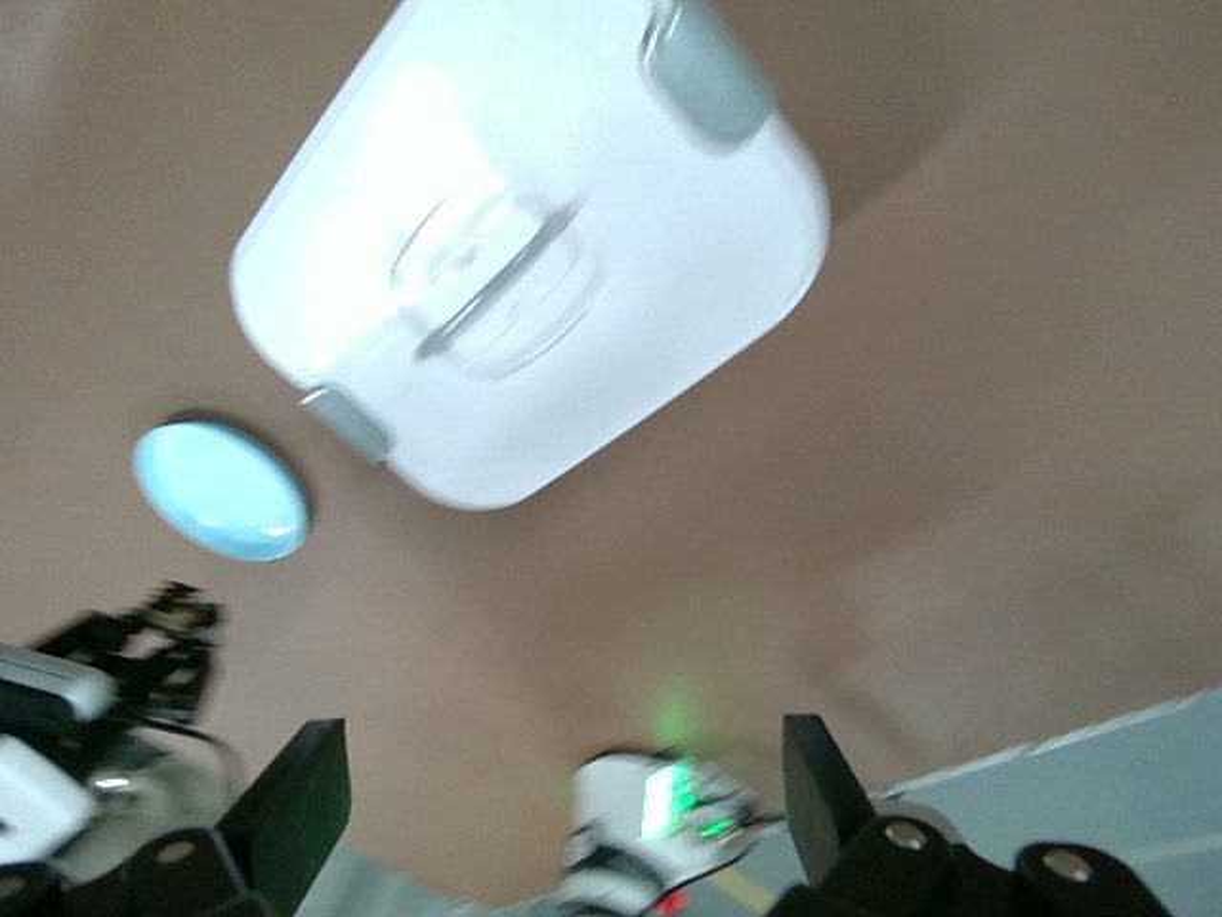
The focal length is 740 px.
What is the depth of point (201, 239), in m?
0.61
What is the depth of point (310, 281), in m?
0.45
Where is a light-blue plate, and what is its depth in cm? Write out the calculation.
Pixel: (214, 482)
Endpoints: (138, 441), (304, 536)
Apparent span = √((304 − 138)² + (536 − 441)²) = 191 px
Real span ≈ 19.3 cm
Distance from the camera = focal length × real span / apparent span = 740 × 19.3 / 191 = 74.8 cm
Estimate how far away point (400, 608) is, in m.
0.86
